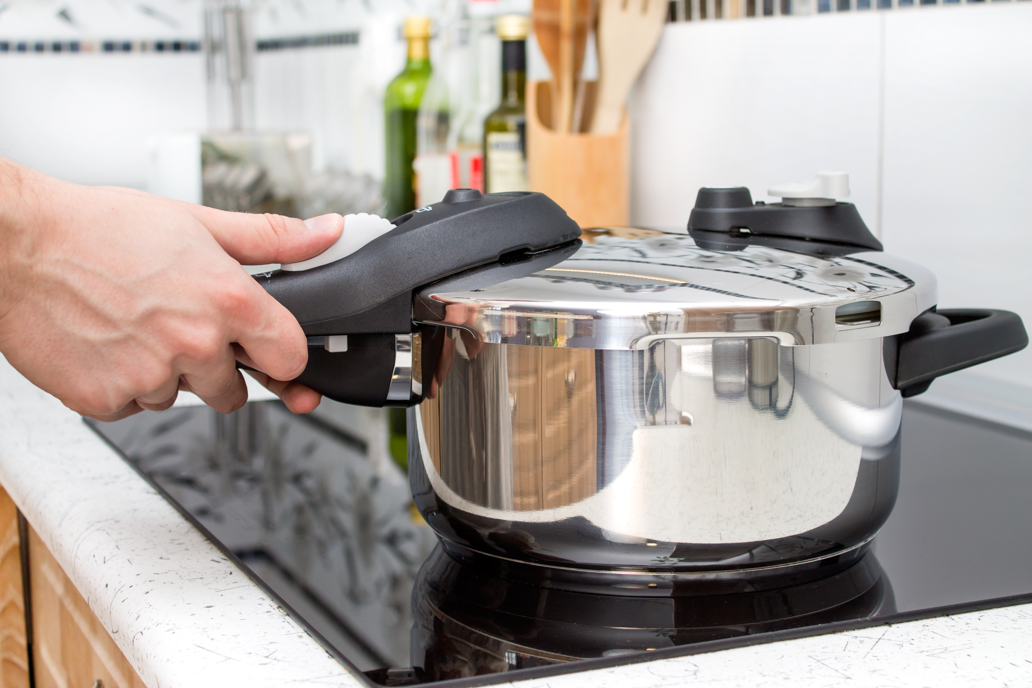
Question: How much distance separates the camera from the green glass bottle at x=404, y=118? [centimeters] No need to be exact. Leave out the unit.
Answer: 155

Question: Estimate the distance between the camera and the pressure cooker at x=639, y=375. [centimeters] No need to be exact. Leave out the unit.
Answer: 65

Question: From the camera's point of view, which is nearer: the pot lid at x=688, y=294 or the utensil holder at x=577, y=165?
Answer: pot lid

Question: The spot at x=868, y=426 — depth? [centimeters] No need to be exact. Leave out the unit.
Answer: 68

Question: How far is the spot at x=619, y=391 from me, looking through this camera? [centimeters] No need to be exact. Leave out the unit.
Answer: 65

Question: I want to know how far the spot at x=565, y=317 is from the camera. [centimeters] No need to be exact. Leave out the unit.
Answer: 65

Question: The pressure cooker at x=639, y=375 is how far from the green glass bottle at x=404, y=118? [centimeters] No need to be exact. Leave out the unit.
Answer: 94

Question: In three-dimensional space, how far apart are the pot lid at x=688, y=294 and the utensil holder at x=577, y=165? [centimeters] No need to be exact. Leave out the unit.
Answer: 56

